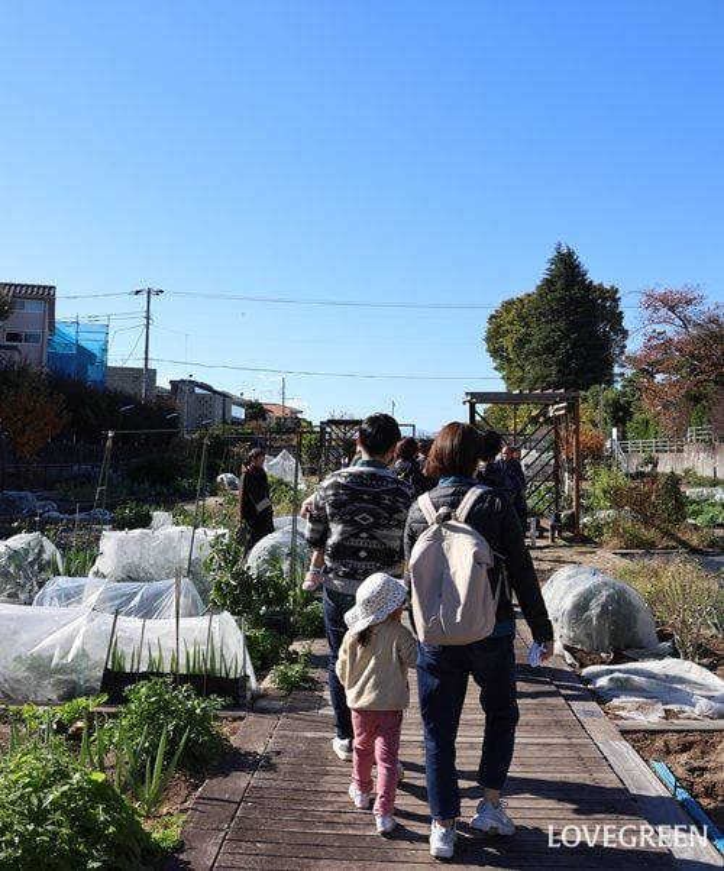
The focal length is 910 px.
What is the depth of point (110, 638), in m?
4.918
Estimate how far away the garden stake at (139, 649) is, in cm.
497.7
